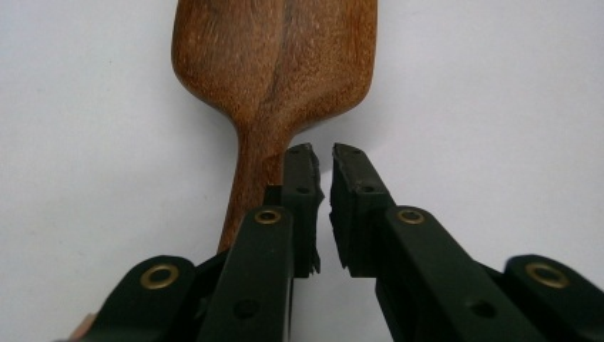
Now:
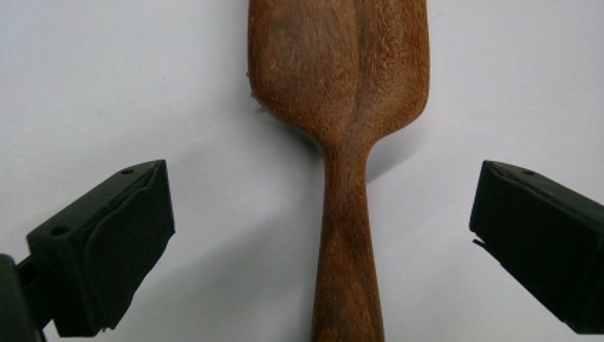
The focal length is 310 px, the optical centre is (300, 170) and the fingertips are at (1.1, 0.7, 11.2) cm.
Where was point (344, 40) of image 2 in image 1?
[267, 15]
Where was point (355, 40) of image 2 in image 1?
[280, 15]
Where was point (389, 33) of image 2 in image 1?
[322, 10]
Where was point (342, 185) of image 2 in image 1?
[249, 169]
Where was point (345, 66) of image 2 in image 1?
[265, 41]
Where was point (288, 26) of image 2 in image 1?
[211, 0]
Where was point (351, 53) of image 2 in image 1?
[273, 28]
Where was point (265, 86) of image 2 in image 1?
[182, 60]
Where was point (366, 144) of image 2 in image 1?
[284, 126]
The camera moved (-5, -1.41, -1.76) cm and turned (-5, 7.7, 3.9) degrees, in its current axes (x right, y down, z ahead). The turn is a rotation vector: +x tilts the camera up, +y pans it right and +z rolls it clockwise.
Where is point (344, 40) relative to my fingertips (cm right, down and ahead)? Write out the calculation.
Same point in image 1: (267, 15)
Lens distortion: small
Without the rotation = (267, 15) rotated by (5, -7.7, -3.9) degrees = (209, -21)
Disparity in x = 209 - 344 = -135 px
Pixels from centre = 209 - 300 = -91 px
Depth = (focal length * move right - pixels from centre * move ahead) / disparity = (310 * (-5) - (-91) * (-1.76)) / (-135) = (-1550 - 160.16) / (-135) = -1710.16 / (-135) = 12.7 cm
Right of the camera = (x - centre x) * depth / focal length = (344 - 300) * 12.7 / 310 = 1.8 cm
Down from the camera = (y - centre y) * depth / focal length = (40 - 170) * 12.7 / 310 = -5.3 cm
Offset = (right, down, depth) - fingertips = (1.8, -5.3, 12.7) - (1.1, 0.7, 11.2) = (0.7, -6.0, 1.5) cm
Between the fingers? no
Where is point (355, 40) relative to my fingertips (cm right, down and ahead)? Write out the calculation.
Same point in image 1: (280, 15)
Lens distortion: small
Without the rotation = (280, 15) rotated by (5, -7.7, -3.9) degrees = (223, -21)
Disparity in x = 223 - 355 = -132 px
Pixels from centre = 223 - 300 = -77 px
Depth = (focal length * move right - pixels from centre * move ahead) / disparity = (310 * (-5) - (-77) * (-1.76)) / (-132) = (-1550 - 135.52) / (-132) = -1685.52 / (-132) = 12.8 cm
Right of the camera = (x - centre x) * depth / focal length = (355 - 300) * 12.8 / 310 = 2.3 cm
Down from the camera = (y - centre y) * depth / focal length = (40 - 170) * 12.8 / 310 = -5.4 cm
Offset = (right, down, depth) - fingertips = (2.3, -5.4, 12.8) - (1.1, 0.7, 11.2) = (1.2, -6.1, 1.6) cm
Between the fingers? no
